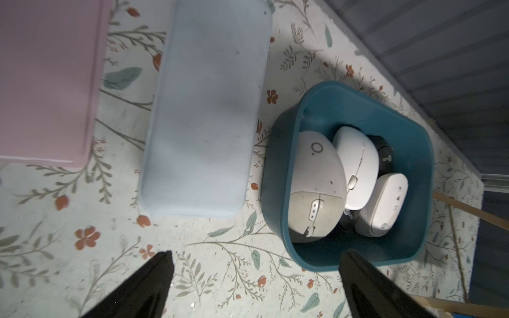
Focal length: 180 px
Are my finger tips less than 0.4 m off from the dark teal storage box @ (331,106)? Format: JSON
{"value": true}
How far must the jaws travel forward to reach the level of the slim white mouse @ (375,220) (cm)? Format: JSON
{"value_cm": 12}
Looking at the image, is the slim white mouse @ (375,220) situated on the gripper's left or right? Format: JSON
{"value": "right"}
